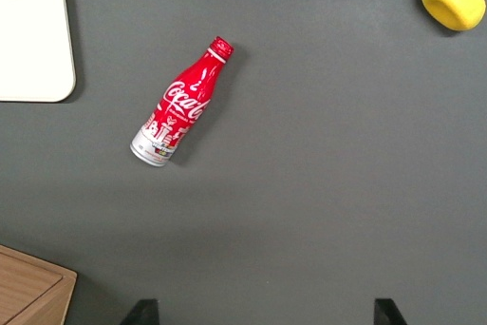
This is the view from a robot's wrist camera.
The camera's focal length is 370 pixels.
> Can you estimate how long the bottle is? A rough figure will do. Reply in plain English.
The maximum extent of the bottle is roughly 188 millimeters.
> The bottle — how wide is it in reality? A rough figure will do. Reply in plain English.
The physical width of the bottle comes out to 51 millimeters.
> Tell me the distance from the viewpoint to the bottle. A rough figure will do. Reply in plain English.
The picture puts the bottle at a depth of 457 millimeters.
